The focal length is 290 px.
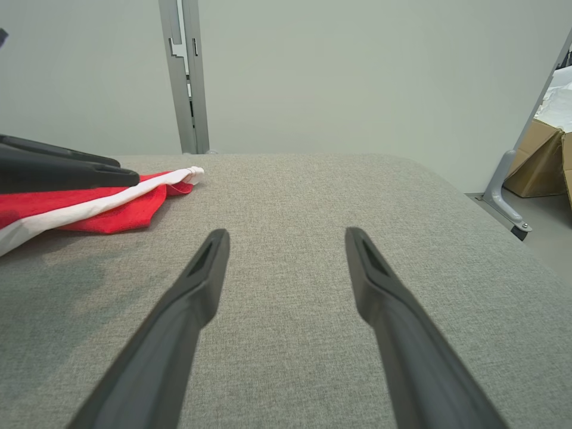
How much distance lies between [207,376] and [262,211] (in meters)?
0.173

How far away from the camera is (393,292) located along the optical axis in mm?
81

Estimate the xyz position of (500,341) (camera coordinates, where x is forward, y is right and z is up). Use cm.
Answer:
(21.7, 15.9, -9.4)

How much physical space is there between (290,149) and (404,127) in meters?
0.314

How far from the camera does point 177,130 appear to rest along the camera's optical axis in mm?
666

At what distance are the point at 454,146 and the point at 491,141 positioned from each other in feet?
0.411

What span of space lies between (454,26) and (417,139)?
0.274m

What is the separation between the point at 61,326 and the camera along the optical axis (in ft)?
0.614

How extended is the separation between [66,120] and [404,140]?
0.825 metres

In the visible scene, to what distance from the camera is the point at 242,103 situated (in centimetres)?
66.4

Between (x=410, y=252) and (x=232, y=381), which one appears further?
(x=410, y=252)

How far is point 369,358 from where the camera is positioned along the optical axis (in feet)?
0.653

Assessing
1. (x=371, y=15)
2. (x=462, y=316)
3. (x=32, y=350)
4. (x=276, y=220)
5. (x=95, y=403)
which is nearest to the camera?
(x=95, y=403)

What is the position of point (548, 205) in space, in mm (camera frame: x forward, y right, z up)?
(1229, 1104, 36)

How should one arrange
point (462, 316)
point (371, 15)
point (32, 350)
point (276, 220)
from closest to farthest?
point (32, 350)
point (462, 316)
point (276, 220)
point (371, 15)

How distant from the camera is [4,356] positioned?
168mm

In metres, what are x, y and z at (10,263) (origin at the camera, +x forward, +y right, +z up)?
(0.224, -0.224, -0.040)

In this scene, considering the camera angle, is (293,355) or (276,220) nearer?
(293,355)

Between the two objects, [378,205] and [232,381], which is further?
[378,205]

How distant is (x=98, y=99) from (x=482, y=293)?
72.6 centimetres

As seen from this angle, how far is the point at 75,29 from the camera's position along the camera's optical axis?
515 millimetres

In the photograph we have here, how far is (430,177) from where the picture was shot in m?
0.444

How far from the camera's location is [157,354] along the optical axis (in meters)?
0.063
